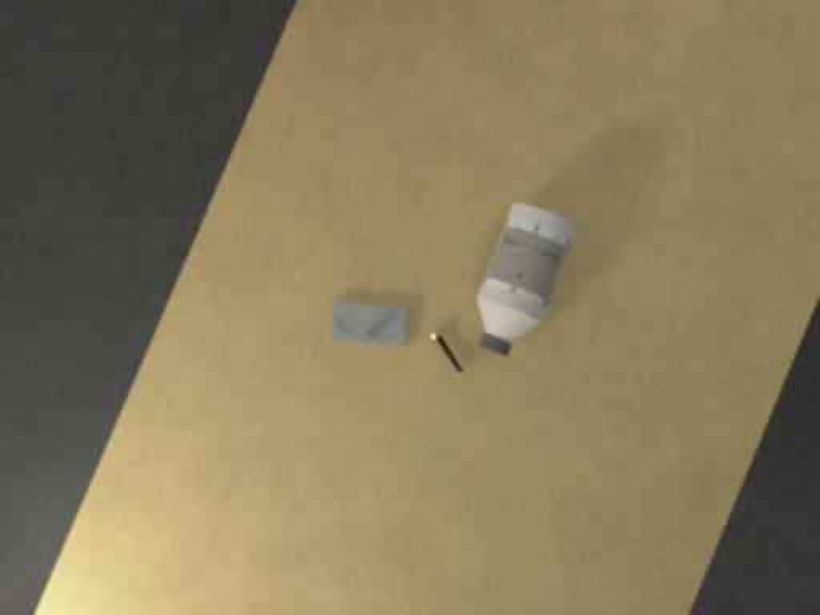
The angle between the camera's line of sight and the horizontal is 88 deg.
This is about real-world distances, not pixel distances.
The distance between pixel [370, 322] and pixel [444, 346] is 8 cm.
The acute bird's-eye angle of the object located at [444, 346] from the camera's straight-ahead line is 35 deg.
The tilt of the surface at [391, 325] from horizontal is 0 deg.
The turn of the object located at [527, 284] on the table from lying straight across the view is 69 deg.
